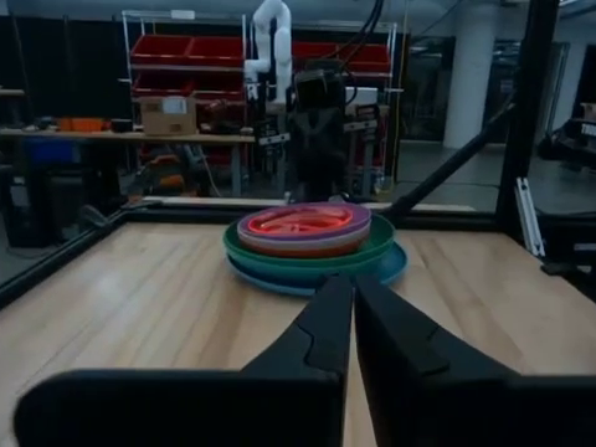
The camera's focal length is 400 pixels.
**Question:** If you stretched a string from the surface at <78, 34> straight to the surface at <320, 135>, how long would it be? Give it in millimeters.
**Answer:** 3785 mm

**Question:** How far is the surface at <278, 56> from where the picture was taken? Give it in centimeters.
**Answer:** 236.7 cm

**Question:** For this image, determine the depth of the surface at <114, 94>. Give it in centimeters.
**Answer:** 360.3 cm

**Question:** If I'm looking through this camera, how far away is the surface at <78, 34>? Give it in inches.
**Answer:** 137.3 in

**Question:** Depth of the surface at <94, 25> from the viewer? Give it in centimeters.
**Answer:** 349.0 cm

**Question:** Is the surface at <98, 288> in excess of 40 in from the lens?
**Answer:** no

